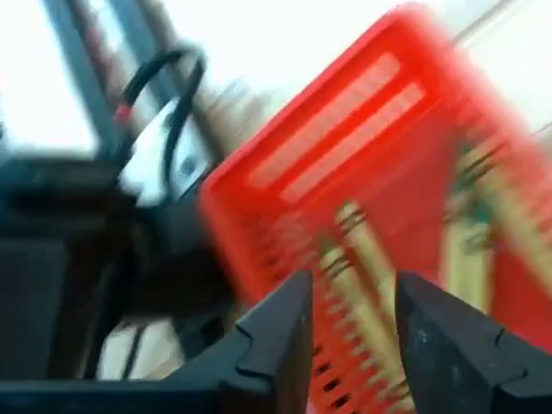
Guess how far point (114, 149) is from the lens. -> 29.2 cm
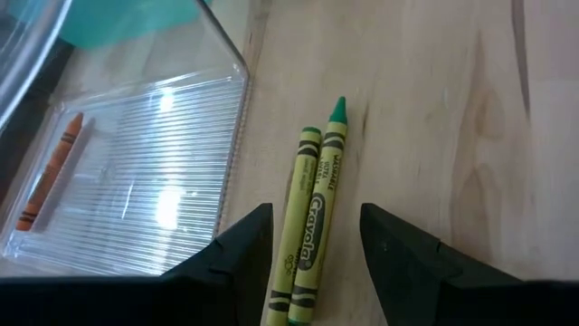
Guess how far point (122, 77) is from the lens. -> 22.5 cm
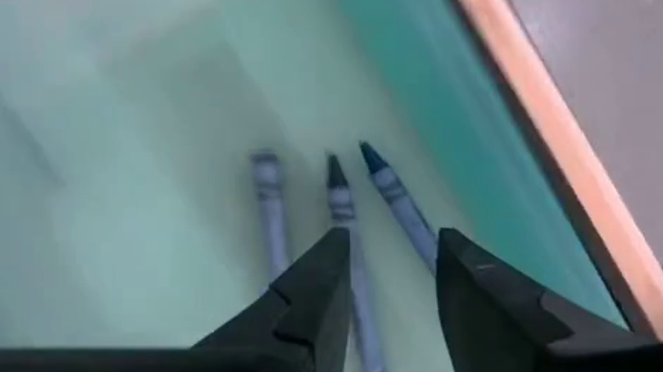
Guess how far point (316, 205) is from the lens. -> 16.7 cm
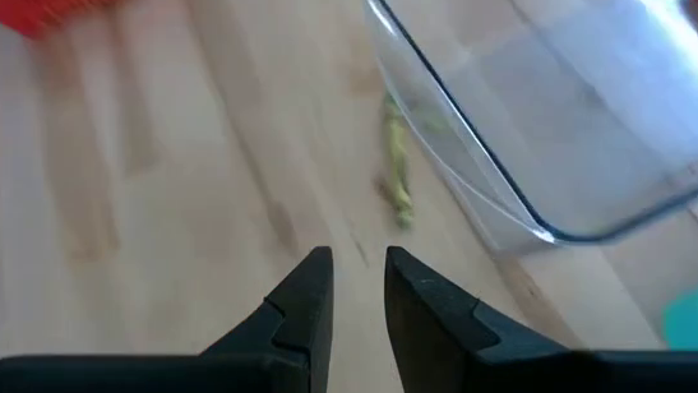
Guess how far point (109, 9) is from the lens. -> 34.1 cm
